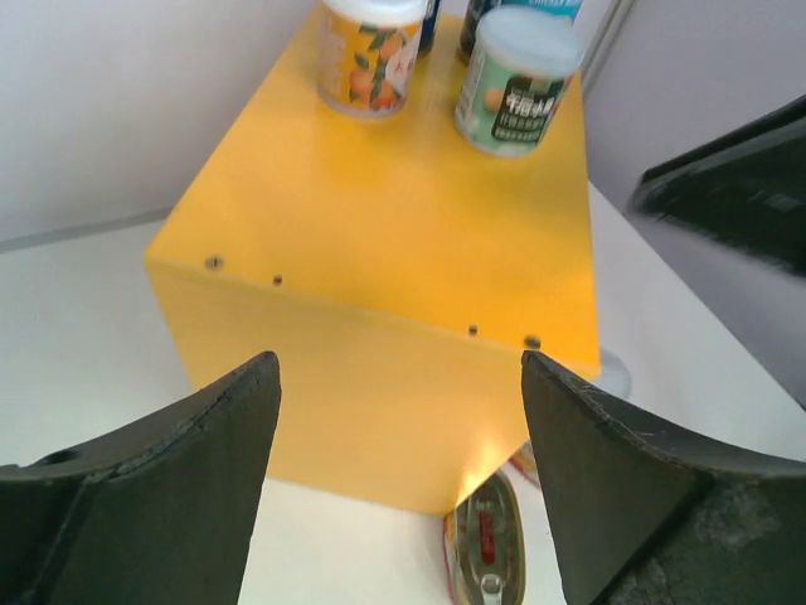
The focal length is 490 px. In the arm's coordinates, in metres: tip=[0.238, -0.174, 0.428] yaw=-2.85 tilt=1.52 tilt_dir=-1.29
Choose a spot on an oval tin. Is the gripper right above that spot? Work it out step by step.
Oval tin: pixel (489, 548)
Where the gripper would land: (330, 572)
Gap right in the image ~ 0.154 m
Gap up in the image ~ 0.019 m
Image right, in the arm's axes = (cos(yaw), sin(yaw)) = (cos(-2.85), sin(-2.85)) = (-0.958, -0.287)
Image up, in the arm's axes = (-sin(yaw), cos(yaw)) = (0.287, -0.958)
Move = gap right * image right + gap up * image up = 0.154 * (-0.958, -0.287) + 0.019 * (0.287, -0.958) = (-0.142, -0.062) m
Target = tip + move = (0.238, -0.174) + (-0.142, -0.062) = (0.096, -0.236) m
Distance to move = sqrt((-0.142)**2 + (-0.062)**2) = 0.155 m
Lined up (within 0.02 m)? 0.155 >= 0.02, so no
